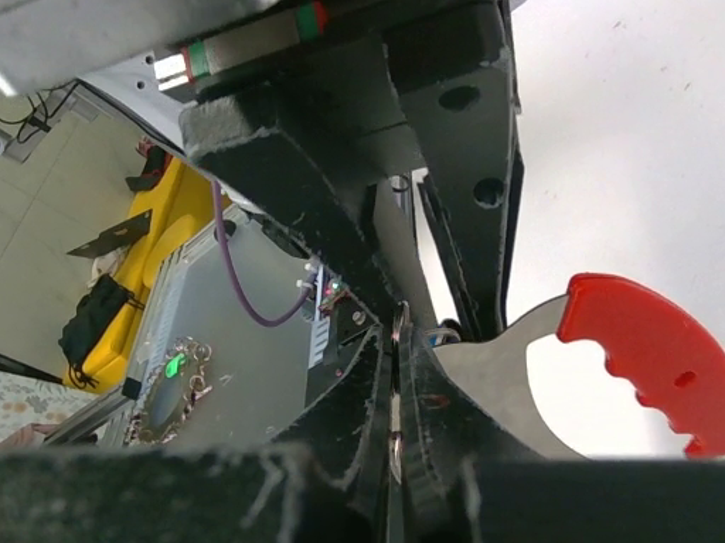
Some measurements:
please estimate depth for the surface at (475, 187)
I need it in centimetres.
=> I'd say 13.6 cm.
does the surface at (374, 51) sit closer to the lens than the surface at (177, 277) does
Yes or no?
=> yes
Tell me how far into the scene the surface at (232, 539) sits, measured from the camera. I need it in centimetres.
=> Looks like 3.1 cm.
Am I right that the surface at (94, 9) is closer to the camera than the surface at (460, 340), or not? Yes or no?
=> yes
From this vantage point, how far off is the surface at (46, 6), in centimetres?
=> It's about 7.2 cm away.
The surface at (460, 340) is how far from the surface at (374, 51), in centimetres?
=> roughly 8.5 cm
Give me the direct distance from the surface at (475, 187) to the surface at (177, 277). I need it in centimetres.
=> The distance is about 97.7 cm.
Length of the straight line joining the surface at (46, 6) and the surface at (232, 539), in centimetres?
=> Roughly 6.7 cm in a straight line.
